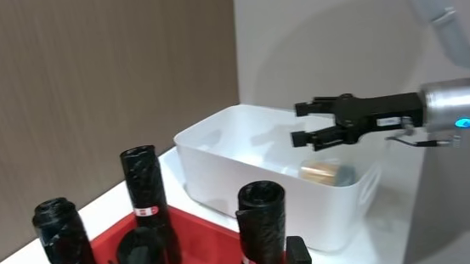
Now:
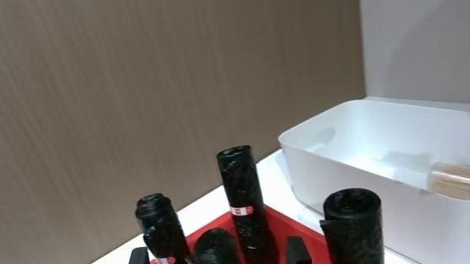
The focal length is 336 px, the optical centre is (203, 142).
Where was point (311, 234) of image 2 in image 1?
[214, 228]
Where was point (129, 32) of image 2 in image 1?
[10, 17]
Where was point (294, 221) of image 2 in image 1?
[197, 218]
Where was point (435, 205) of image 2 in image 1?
[314, 192]
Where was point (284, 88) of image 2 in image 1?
[172, 91]
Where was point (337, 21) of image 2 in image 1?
[218, 32]
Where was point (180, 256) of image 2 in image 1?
out of view
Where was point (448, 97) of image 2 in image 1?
hidden
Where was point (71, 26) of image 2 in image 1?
out of view
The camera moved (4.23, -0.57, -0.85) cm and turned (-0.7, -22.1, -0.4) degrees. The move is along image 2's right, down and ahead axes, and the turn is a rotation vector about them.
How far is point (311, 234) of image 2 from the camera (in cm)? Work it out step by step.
In image 1: (214, 228)
Lens distortion: small
Corrected for the turn = (214, 228) rotated by (0.7, 22.1, 0.4) degrees = (351, 232)
Shift in x = 351 - 311 = 40 px
Pixels from centre = 351 - 203 = 148 px
Depth = (focal length * move right - pixels from centre * move ahead) / shift = (336 * 4.23 - 148 * (-0.85)) / 40 = (1421.28 - (-125.8)) / 40 = 1547.08 / 40 = 38.7 cm
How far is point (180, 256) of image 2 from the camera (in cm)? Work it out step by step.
In image 1: out of view, so can't triangulate
Depth by eye ≈ 37.7 cm
